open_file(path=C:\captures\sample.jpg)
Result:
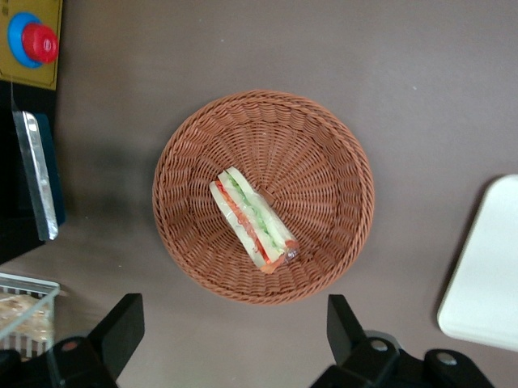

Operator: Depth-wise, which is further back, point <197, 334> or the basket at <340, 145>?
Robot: point <197, 334>
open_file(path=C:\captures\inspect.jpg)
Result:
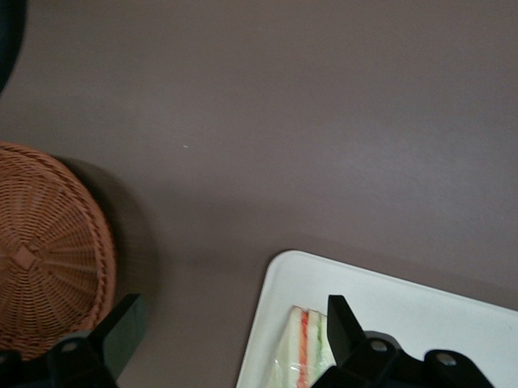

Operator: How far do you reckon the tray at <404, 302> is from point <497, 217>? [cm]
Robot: 13.9 cm
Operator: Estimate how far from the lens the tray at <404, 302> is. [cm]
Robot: 36.4 cm
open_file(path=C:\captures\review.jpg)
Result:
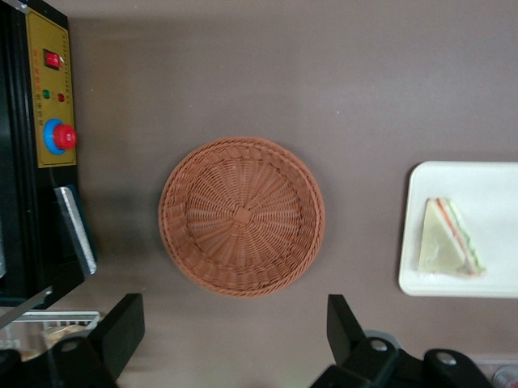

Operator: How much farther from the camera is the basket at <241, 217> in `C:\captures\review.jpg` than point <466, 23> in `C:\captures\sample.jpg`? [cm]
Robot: 19.0 cm
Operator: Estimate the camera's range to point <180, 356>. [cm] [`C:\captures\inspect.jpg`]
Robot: 40.7 cm
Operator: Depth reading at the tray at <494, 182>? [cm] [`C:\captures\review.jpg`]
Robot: 57.9 cm
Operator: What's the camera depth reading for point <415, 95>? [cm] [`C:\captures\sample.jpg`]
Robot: 42.1 cm
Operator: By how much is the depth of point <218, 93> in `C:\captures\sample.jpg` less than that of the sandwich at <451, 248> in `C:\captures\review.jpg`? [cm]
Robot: 17.1 cm
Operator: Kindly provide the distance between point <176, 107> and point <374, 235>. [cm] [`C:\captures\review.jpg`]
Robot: 44.5 cm
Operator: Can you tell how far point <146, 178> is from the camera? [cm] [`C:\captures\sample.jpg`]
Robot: 47.0 cm
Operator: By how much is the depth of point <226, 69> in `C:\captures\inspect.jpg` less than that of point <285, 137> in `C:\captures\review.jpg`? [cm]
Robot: 19.9 cm
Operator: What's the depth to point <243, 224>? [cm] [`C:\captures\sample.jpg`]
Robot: 38.9 cm
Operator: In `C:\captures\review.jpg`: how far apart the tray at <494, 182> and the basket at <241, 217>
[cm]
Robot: 47.4 cm
